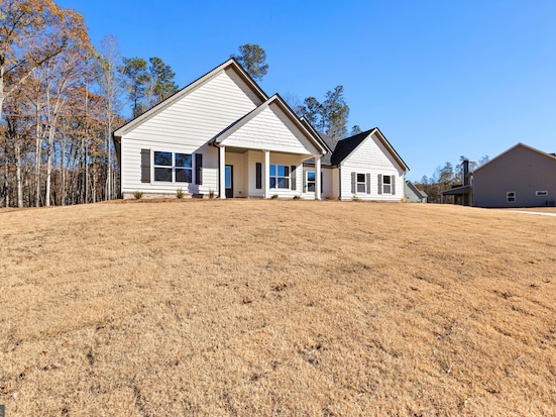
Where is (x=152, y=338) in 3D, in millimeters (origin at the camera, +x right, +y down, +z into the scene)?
(-1309, 1356, 2931)

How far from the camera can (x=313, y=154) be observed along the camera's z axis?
1632 cm

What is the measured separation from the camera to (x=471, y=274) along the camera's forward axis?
509 centimetres

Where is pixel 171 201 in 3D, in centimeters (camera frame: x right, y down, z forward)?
(-464, -31, 1223)

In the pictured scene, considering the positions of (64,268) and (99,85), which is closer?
(64,268)

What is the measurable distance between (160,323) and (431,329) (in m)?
3.06

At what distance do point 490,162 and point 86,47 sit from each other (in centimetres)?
4048

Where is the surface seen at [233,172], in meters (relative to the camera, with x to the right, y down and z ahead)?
(-2.50, -2.01, 15.90)

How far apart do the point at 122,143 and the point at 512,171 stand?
123ft

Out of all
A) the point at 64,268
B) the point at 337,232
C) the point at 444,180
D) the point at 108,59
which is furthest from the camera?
the point at 444,180

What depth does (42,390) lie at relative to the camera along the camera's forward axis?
2282 millimetres

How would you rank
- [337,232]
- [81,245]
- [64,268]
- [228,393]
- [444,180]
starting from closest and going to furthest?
1. [228,393]
2. [64,268]
3. [81,245]
4. [337,232]
5. [444,180]

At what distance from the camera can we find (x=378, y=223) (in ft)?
30.0

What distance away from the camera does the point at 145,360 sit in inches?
104

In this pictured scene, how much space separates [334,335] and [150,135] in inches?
522

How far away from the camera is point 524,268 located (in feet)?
18.3

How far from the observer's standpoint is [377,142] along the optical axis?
2170 centimetres

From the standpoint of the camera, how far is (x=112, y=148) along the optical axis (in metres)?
32.7

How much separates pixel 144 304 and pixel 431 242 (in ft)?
20.8

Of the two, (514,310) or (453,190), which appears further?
(453,190)

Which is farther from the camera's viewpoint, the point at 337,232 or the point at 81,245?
the point at 337,232

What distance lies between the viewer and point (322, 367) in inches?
105

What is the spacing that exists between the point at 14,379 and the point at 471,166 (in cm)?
7378
